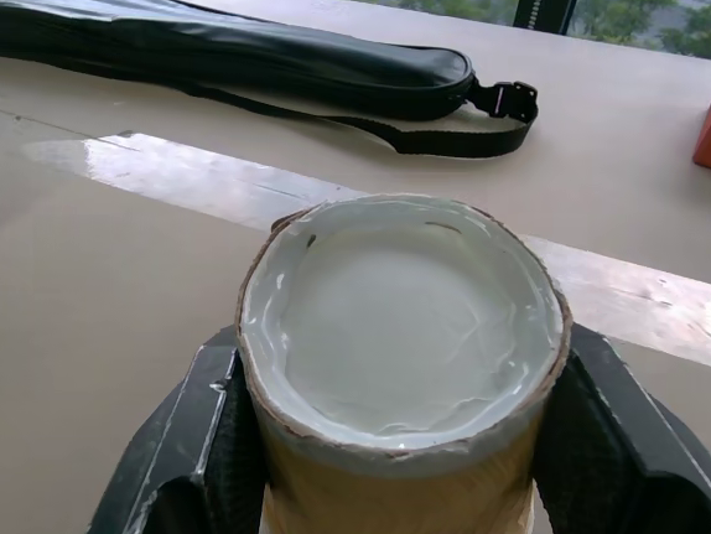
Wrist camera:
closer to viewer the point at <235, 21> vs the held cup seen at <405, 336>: The held cup seen at <405, 336>
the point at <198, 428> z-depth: 6.2 cm
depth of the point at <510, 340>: 7.5 cm
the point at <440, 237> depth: 8.8 cm
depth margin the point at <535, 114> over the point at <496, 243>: 25.2 cm
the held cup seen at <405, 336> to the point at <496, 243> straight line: 2.3 cm
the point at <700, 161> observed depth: 32.1 cm
